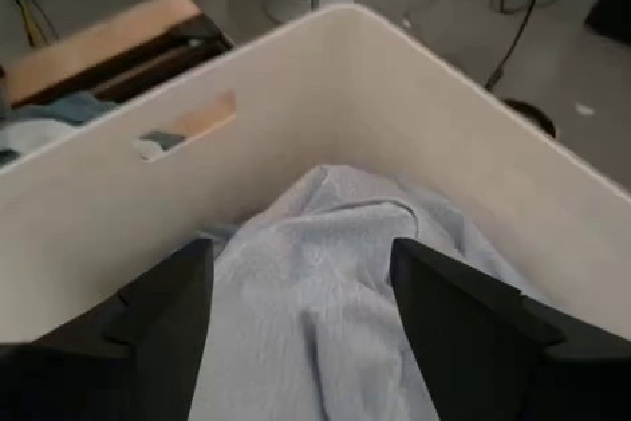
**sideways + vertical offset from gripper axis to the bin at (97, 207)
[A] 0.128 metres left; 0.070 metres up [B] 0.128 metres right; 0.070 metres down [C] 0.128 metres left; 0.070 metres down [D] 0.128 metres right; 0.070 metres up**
C

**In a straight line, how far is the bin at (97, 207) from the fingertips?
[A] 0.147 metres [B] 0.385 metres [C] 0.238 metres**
C

